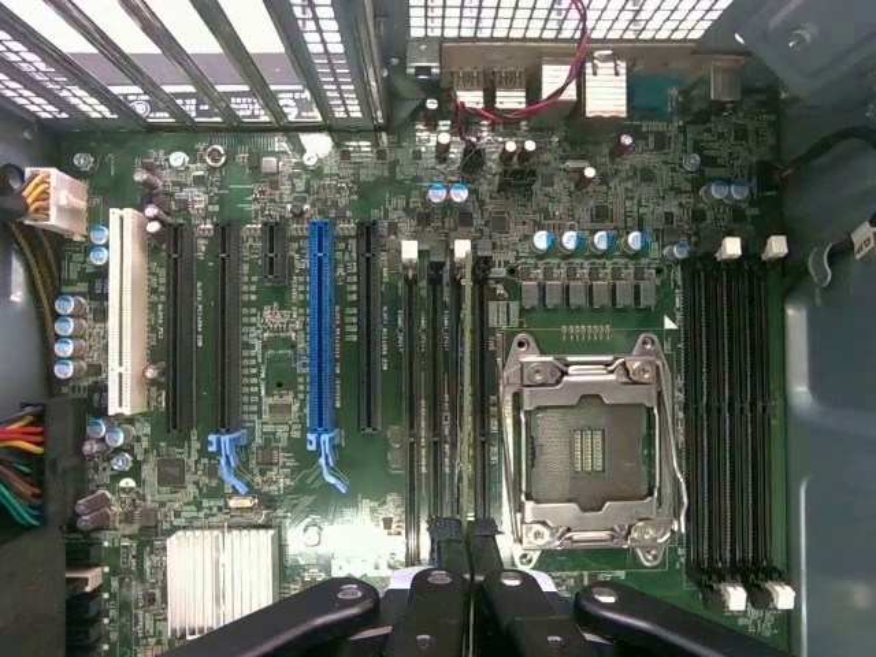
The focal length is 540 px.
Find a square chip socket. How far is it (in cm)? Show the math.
Position in the image: (594, 479)
Edges: (593, 356), (593, 546)
Size in the image = 546 − 356 = 190 px
True size ≈ 8.3 cm
Distance = focal length × true size ÷ size in the image = 540 × 8.3 ÷ 190 = 23.6 cm
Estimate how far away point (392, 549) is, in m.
0.236
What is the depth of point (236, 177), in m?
0.239
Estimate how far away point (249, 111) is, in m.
0.224
